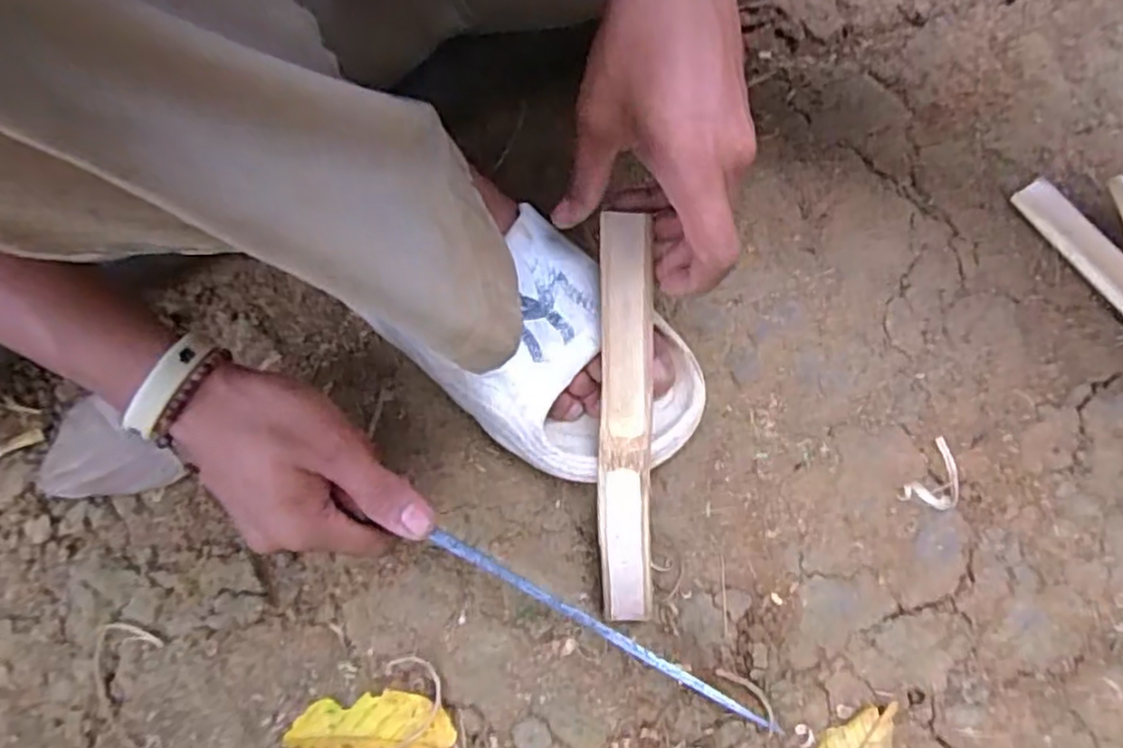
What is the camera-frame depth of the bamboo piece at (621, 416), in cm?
36.3
